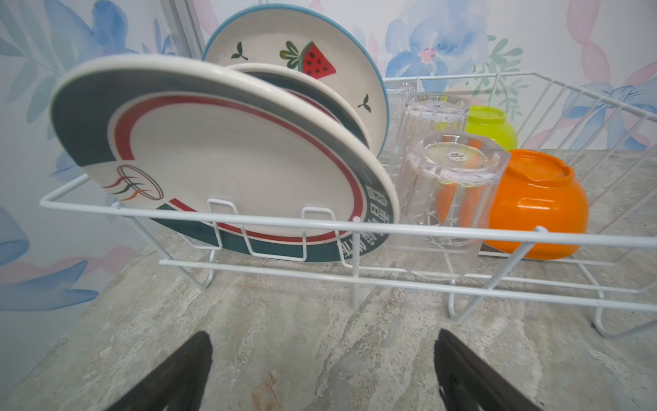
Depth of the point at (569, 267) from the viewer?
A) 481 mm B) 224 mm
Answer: B
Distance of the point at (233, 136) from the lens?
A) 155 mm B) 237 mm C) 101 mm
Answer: C
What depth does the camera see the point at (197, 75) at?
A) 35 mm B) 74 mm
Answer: B
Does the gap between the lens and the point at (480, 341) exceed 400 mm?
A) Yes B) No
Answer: B
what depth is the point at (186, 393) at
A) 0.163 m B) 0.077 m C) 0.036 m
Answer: B
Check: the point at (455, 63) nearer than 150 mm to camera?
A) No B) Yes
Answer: A
